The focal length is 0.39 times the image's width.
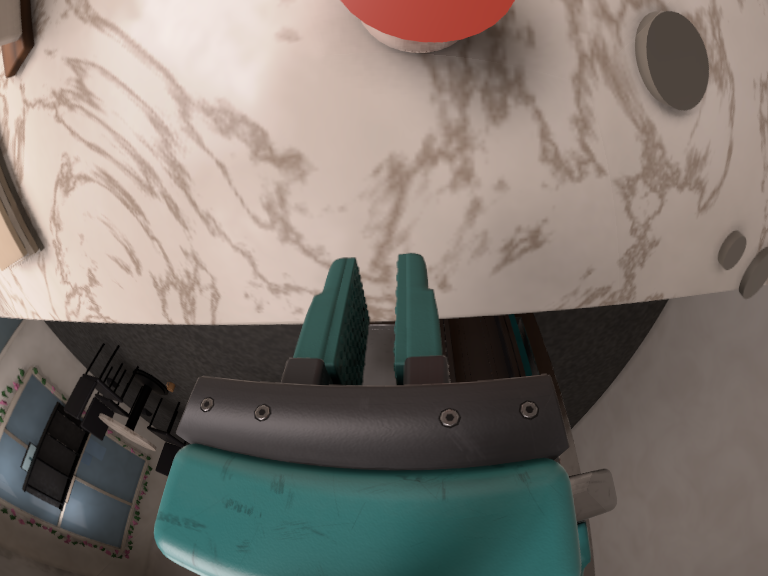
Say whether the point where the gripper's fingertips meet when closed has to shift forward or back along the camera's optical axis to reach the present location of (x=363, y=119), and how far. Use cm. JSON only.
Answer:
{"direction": "forward", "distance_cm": 6.4}

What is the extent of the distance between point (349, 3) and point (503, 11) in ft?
0.210

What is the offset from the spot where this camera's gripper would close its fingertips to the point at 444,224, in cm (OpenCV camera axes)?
(5.3, -5.6, 12.0)

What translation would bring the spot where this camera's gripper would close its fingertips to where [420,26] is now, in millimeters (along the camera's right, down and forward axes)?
(16, -108, -42)

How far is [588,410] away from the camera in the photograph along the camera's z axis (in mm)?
2522

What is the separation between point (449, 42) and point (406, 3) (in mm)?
56

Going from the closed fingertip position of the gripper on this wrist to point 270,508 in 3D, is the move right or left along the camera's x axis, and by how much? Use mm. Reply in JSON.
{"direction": "left", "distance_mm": 22}

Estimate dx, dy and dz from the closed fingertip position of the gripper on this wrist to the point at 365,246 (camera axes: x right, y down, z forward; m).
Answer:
(-0.016, -0.039, 0.140)

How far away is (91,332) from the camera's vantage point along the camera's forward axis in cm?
217.5

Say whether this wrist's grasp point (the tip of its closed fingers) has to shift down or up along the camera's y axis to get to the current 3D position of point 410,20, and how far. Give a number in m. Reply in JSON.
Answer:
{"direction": "up", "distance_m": 0.110}

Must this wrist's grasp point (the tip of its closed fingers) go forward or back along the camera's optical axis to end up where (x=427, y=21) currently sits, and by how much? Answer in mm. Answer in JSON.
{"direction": "back", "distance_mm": 44}

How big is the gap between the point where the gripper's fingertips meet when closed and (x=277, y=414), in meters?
0.078

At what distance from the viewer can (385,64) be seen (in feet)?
0.548

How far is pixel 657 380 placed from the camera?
1.508 m

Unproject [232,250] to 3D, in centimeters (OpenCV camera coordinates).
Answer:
(-15.6, -3.9, 28.1)

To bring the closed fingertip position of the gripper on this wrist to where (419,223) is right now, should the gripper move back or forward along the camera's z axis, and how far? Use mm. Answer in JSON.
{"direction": "forward", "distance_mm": 121}

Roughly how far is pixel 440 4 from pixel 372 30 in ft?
0.202

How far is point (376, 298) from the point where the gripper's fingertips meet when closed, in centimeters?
18.3

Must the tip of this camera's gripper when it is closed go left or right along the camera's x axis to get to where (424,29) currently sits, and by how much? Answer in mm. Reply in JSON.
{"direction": "right", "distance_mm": 17}

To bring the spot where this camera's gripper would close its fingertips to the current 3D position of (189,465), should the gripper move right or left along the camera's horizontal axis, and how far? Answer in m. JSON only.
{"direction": "left", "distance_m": 0.045}
